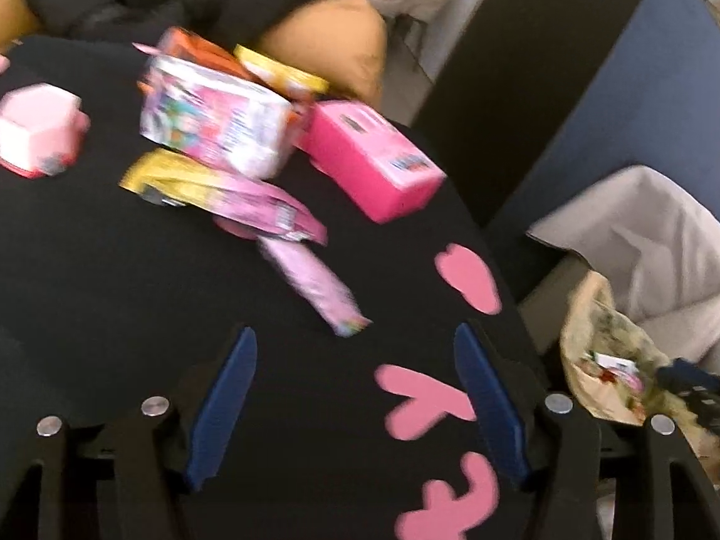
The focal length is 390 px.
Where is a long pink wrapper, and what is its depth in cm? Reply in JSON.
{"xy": [313, 281], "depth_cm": 22.5}
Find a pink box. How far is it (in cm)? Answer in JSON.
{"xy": [376, 165], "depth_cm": 30.1}
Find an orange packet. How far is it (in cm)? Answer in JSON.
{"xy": [194, 46], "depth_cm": 26.1}
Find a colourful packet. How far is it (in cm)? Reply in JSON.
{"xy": [213, 124], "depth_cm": 24.4}
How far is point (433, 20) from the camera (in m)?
2.51
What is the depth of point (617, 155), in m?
0.46
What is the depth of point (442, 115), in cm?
79.7
